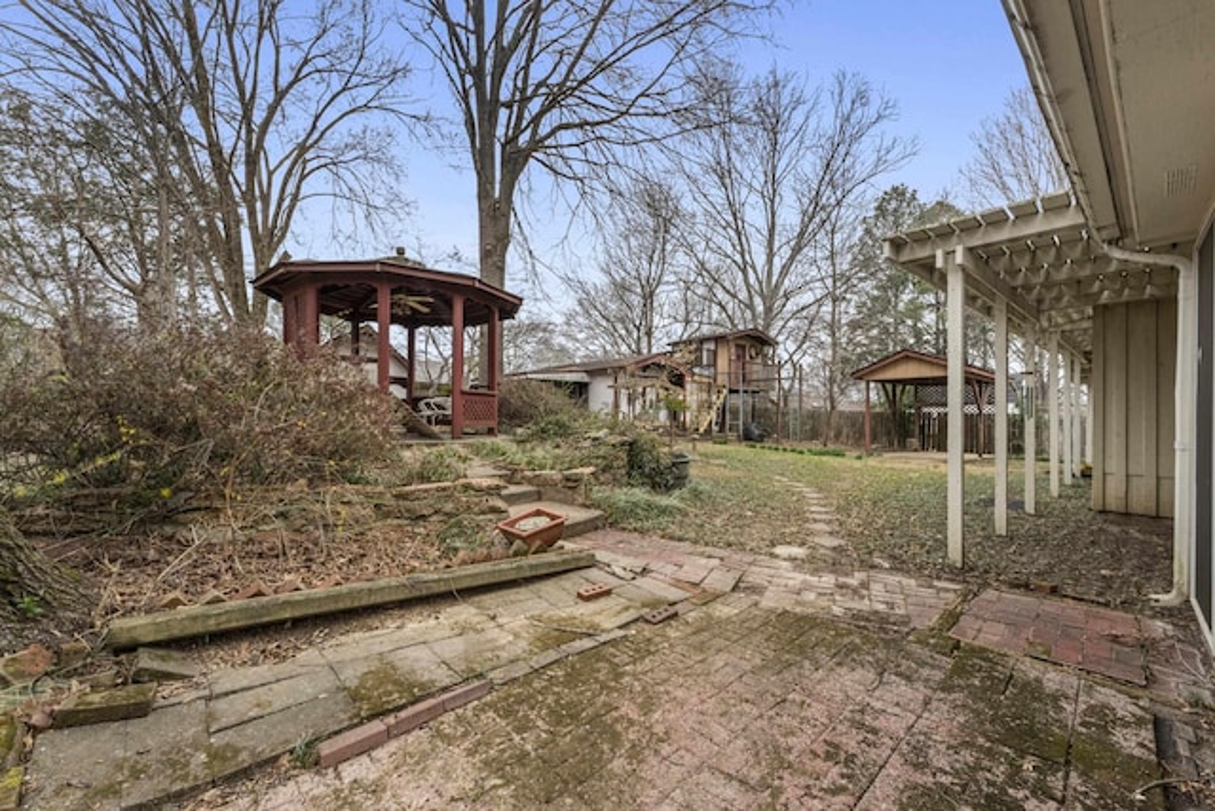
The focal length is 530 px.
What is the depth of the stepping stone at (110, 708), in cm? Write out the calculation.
Endpoints: (51, 713), (155, 698)
Real span ≈ 34.9 cm
Span in the image = sqrt((155 - 51)^2 + (713 - 698)^2) = 105 px
Distance from the camera = focal length * real span / span in the image = 530 * 34.9 / 105 = 176.2 cm
